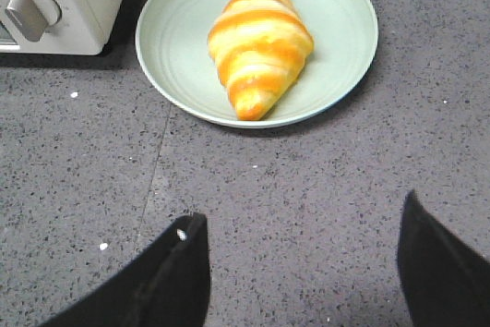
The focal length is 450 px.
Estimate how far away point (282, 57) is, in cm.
33.8
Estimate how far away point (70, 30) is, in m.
0.331
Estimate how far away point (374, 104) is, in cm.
36.3
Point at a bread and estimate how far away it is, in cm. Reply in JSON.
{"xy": [259, 40], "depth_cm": 33.4}
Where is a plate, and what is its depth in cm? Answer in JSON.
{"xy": [179, 14], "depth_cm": 40.1}
